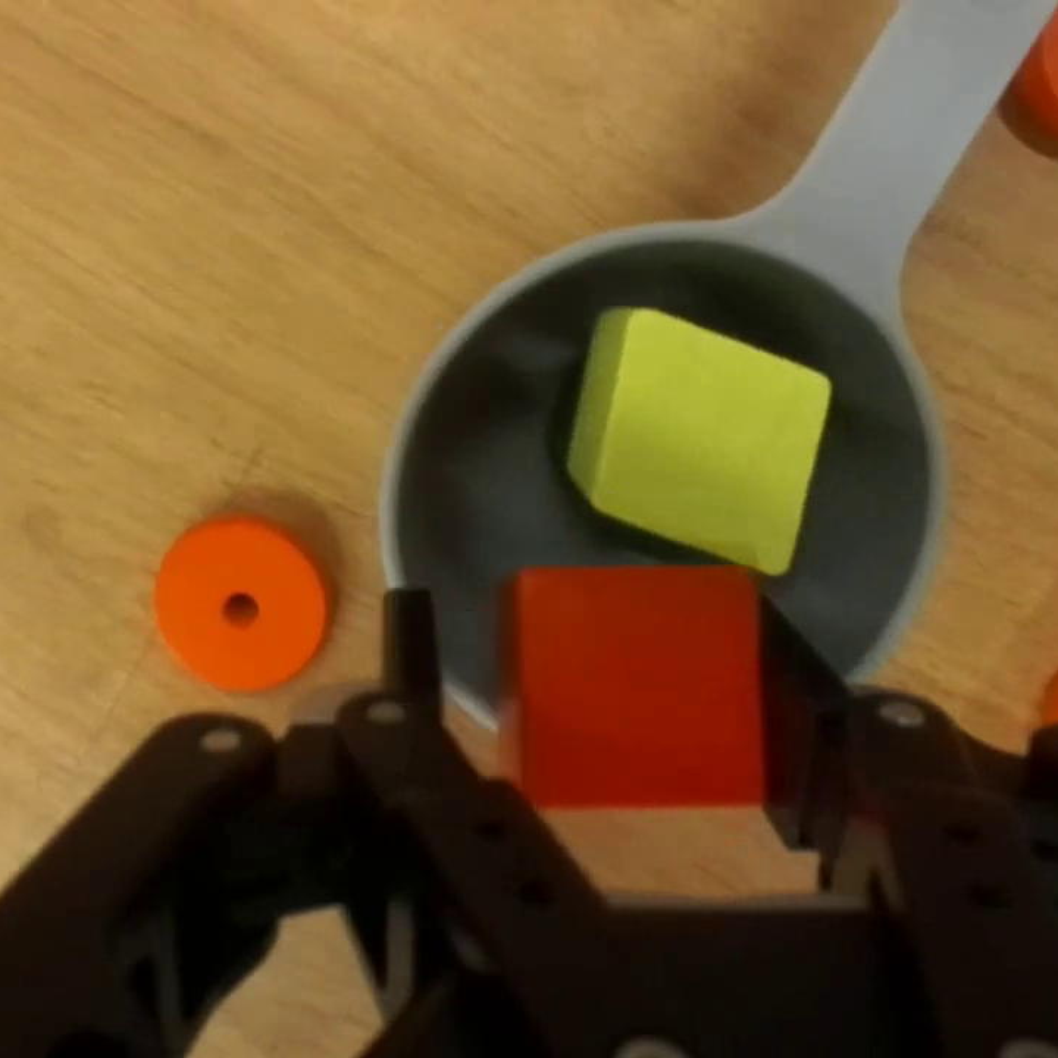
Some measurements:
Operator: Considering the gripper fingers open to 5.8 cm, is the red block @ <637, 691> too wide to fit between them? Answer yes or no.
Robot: no
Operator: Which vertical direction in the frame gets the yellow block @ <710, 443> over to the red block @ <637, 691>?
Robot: down
